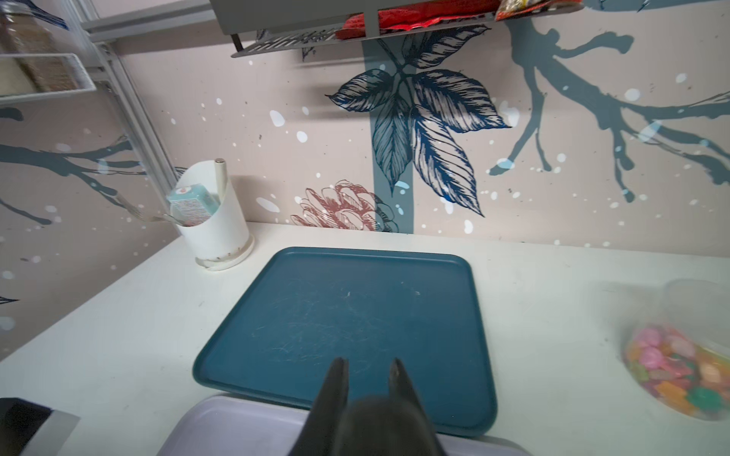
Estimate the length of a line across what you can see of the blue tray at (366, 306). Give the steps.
Actual size ≈ 38.3 cm
Edges: (234, 306), (487, 351)
Apparent size = √((487 − 234)² + (351 − 306)²) = 257 px
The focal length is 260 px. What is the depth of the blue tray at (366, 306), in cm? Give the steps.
Distance from the camera = focal length × actual size ÷ apparent size = 260 × 38.3 ÷ 257 = 38.7 cm
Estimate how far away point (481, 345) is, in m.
0.329
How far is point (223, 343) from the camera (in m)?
0.371
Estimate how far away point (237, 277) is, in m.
0.498
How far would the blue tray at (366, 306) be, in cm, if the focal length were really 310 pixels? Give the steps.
Distance from the camera = focal length × actual size ÷ apparent size = 310 × 38.3 ÷ 257 = 46.2 cm
